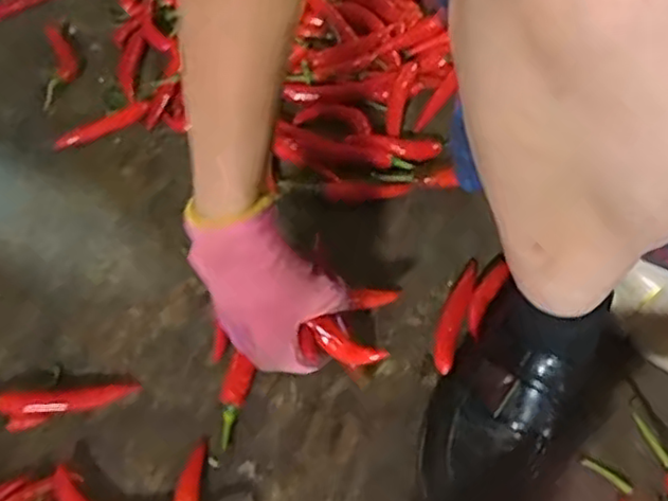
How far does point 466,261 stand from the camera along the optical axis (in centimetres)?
65.5

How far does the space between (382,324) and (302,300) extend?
0.542 ft

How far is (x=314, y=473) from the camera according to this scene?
0.52 metres

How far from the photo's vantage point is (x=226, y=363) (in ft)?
1.89

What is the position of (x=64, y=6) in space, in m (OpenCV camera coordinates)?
(-0.334, -0.301, 0.877)

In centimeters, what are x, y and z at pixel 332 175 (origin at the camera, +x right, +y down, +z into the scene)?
(-0.1, -7.3, 68.0)

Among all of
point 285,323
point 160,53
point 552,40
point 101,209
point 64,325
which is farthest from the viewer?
point 160,53

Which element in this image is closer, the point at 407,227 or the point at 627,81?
the point at 627,81

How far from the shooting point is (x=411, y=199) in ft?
2.26

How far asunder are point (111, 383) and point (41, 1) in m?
0.55

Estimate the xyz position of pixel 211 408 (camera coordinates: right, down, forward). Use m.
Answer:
(-0.098, 0.126, 0.561)

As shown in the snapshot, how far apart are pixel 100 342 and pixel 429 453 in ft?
0.95

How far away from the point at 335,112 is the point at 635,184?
47.8 centimetres

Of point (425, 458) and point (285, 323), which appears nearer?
point (285, 323)

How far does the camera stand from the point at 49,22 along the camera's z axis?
86.2cm

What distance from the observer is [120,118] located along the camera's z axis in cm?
74.6

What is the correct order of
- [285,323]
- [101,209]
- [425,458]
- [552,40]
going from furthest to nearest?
[101,209]
[425,458]
[285,323]
[552,40]

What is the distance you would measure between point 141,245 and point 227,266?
268 mm

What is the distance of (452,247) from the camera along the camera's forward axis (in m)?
0.66

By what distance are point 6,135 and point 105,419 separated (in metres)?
0.36

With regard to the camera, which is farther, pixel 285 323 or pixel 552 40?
pixel 285 323

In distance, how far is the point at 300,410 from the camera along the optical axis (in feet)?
1.81

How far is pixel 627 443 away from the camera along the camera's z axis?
52.5 centimetres
